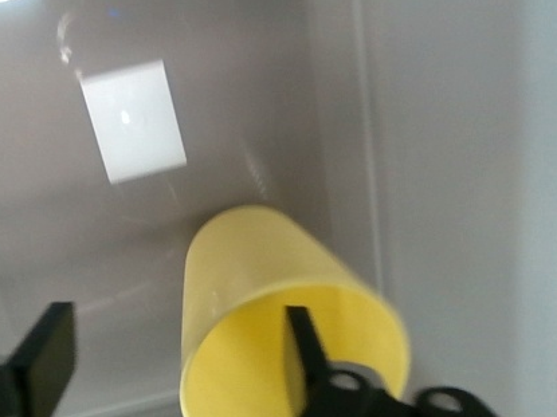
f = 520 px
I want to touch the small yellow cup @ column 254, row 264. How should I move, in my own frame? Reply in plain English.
The move is 0.024 meters right, 0.023 meters up and 0.011 meters forward.

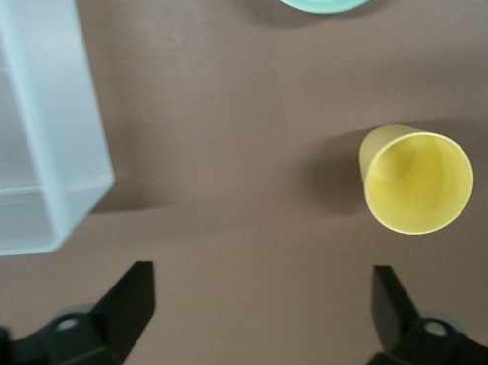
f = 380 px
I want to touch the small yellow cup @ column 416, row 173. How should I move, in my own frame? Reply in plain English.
The move is 0.122 meters right, 0.021 meters up and 0.168 meters forward.

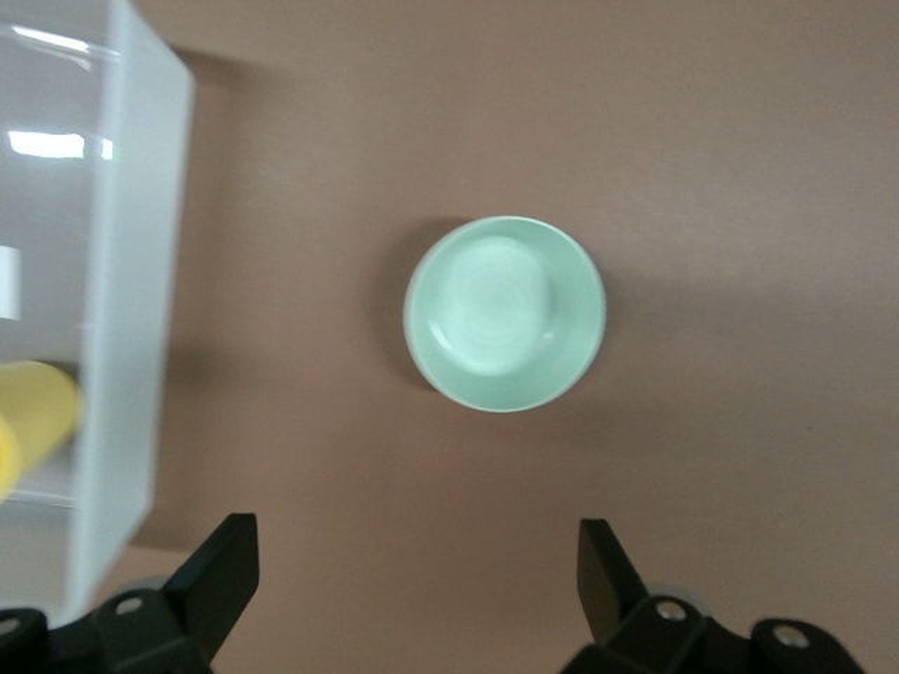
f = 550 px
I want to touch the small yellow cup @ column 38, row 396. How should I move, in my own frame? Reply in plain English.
The move is 0.230 meters left, 0.018 meters up and 0.150 meters forward.

